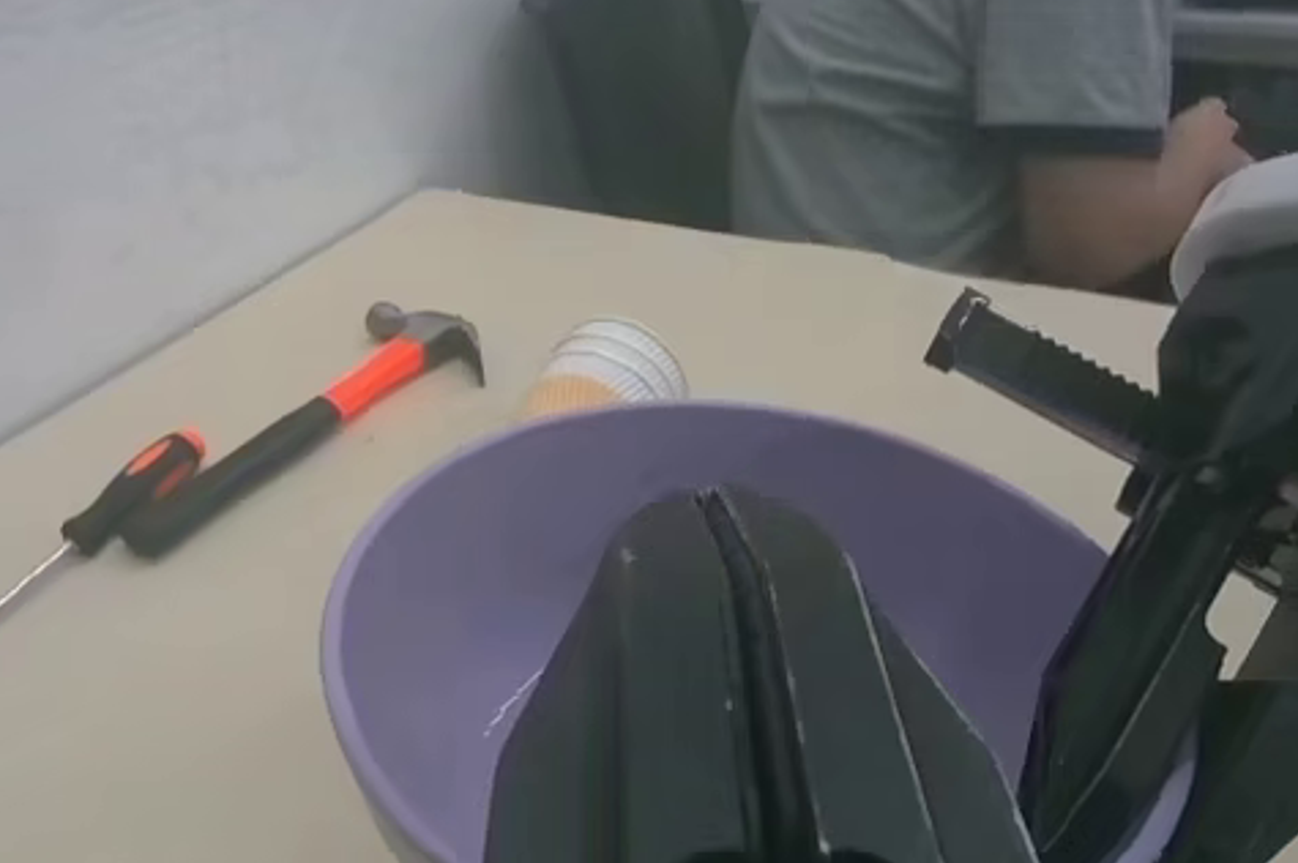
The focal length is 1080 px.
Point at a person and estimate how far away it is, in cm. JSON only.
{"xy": [987, 34], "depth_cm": 80.4}
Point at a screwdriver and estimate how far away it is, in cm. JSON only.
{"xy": [45, 569], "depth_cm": 49.5}
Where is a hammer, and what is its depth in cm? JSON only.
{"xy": [307, 424], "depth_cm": 55.9}
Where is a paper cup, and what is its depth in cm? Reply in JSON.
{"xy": [608, 364], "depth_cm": 50.4}
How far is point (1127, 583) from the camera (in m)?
0.157
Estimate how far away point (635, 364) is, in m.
0.513
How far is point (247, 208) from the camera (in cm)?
67.8
